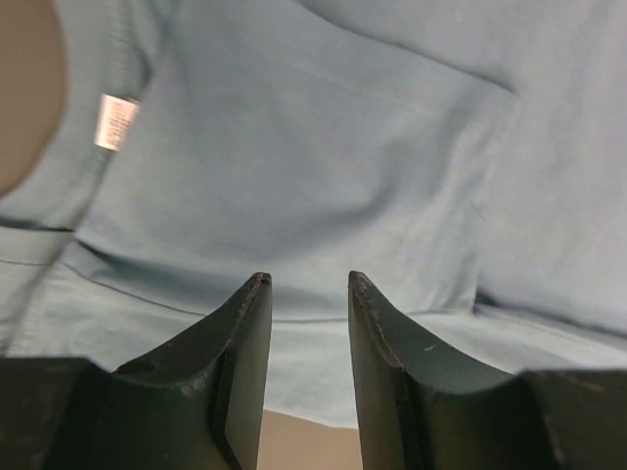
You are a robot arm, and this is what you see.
(1) What's the range from the camera to the white tag? Answer in metres. Reply in plain English.
Solution: In camera coordinates, the white tag has a depth of 0.213 m.
(2) Depth reading at point column 339, row 70? Answer in metres. Reply in plain English.
Solution: The distance from the camera to point column 339, row 70 is 0.216 m.
(3) closer one? point column 191, row 96 / point column 418, row 384
Reply in plain English.
Solution: Looking at point column 191, row 96 and point column 418, row 384, what sits nearer the lens is point column 418, row 384.
